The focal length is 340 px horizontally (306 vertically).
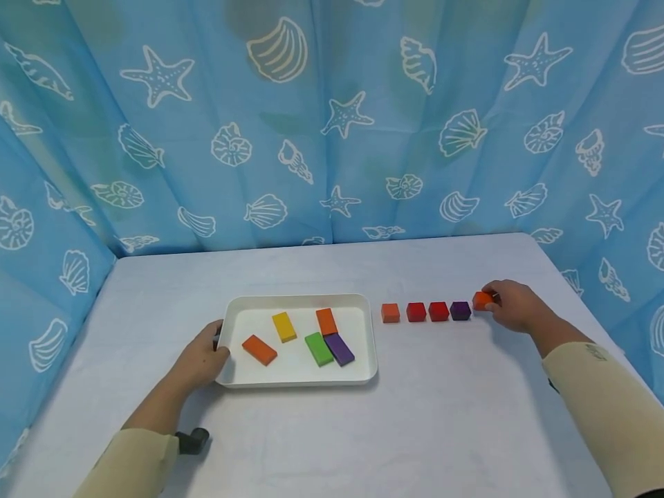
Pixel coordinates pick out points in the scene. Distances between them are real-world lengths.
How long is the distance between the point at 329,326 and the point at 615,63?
711 millimetres

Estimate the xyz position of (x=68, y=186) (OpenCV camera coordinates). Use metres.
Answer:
(-0.526, -0.137, 0.690)

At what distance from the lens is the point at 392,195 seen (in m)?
0.74

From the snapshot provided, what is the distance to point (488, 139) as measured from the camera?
2.211 ft

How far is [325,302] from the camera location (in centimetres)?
69.4

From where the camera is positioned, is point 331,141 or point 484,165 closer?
point 331,141

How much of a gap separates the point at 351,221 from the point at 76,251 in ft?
1.80

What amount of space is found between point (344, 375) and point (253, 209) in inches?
16.47

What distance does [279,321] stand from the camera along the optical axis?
65.2 cm

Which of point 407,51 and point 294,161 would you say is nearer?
point 407,51

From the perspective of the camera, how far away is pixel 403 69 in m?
0.56

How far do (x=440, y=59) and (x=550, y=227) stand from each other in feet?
1.82

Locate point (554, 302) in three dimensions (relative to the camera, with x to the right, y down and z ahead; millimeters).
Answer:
(441, 117, 675)

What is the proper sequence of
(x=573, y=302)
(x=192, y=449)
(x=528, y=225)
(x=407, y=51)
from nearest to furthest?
(x=192, y=449), (x=407, y=51), (x=573, y=302), (x=528, y=225)

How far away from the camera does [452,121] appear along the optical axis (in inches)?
24.77

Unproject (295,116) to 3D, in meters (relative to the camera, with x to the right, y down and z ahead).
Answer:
(-0.064, -0.257, 0.603)

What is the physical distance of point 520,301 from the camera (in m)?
0.55

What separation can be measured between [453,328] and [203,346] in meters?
0.45

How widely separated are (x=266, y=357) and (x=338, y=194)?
38.9cm

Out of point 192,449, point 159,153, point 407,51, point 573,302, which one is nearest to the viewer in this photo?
point 192,449

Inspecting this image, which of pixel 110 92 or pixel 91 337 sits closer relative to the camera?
pixel 110 92

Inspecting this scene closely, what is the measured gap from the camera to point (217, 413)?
21.41 inches

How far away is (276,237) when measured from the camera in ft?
2.69
